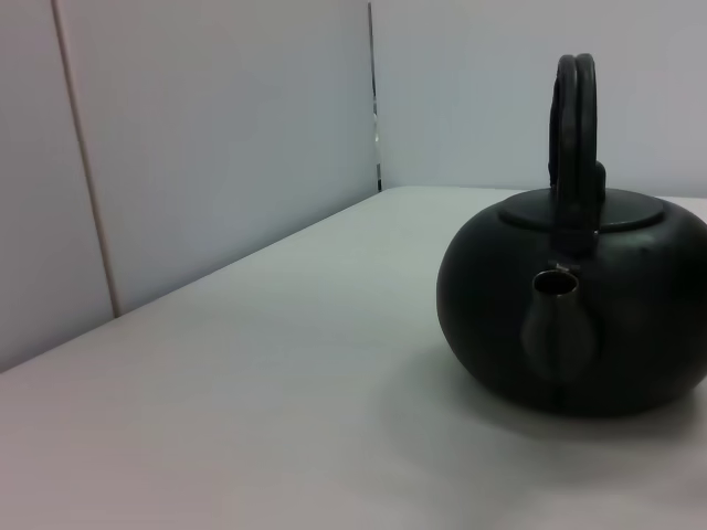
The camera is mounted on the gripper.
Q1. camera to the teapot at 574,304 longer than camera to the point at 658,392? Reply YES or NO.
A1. NO

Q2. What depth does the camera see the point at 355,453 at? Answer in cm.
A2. approx. 29.6 cm

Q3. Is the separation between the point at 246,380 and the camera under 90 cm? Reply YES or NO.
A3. YES

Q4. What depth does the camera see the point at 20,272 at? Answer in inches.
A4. approx. 16.2 in

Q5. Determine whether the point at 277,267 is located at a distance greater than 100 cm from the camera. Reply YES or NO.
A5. NO

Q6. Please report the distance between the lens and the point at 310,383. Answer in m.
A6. approx. 0.359 m

